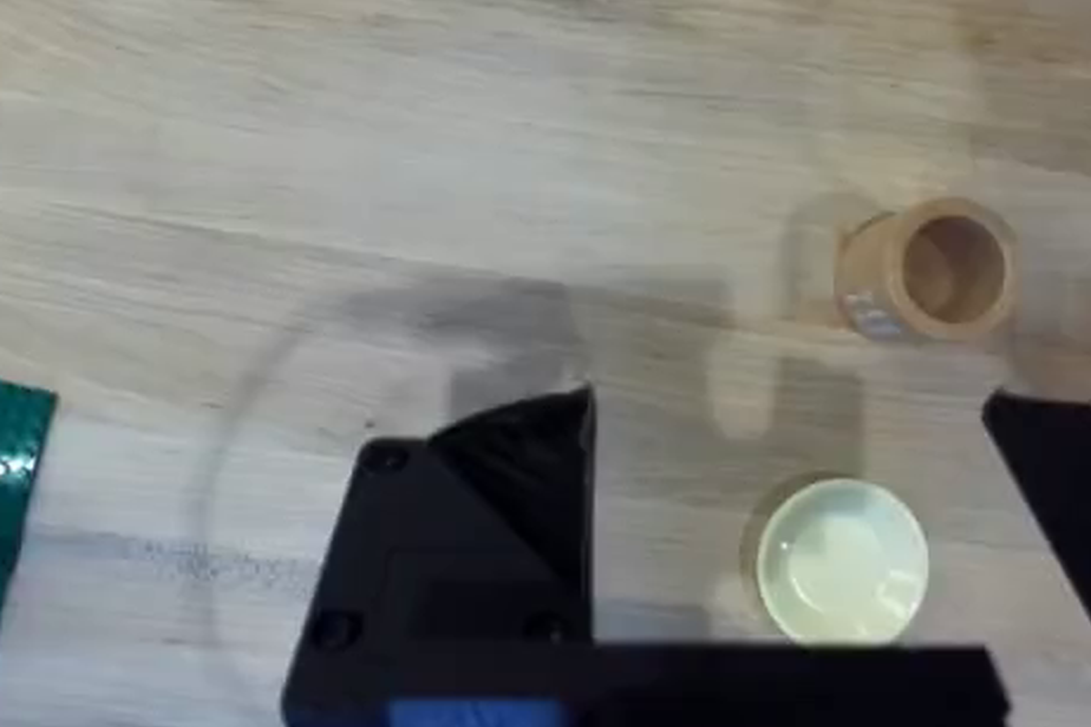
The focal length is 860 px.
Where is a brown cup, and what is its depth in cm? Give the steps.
Pixel: (945, 270)
Opposite edges: (837, 270), (1016, 270)
Apparent size = 1016 − 837 = 179 px
Physical size ≈ 7.4 cm
Depth = focal length × physical size / apparent size = 860 × 7.4 / 179 = 35.6 cm
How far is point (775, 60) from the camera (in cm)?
40.0
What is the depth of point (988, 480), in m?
0.404
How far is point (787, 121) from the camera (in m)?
0.400
